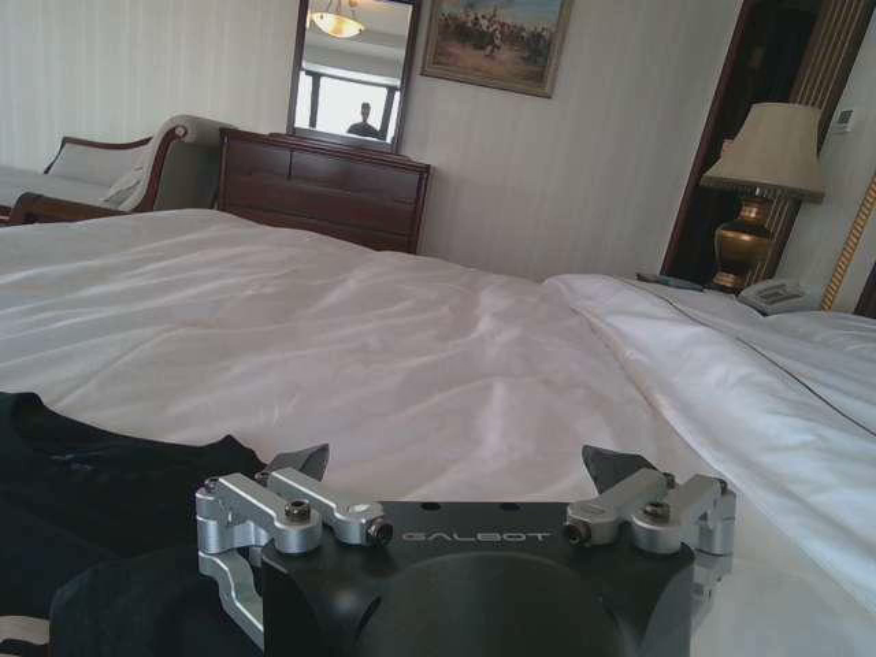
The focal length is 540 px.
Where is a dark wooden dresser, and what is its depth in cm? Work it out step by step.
Location: (353, 195)
Endpoints: (222, 172), (424, 208)
Size in the image = sqrt((424 - 222)**2 + (208 - 172)**2) = 205 px
True size ~ 113.2 cm
Distance from the camera = focal length * true size / size in the image = 540 * 113.2 / 205 = 298.2 cm
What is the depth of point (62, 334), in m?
0.570
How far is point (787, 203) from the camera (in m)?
2.193
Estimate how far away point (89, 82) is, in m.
3.279
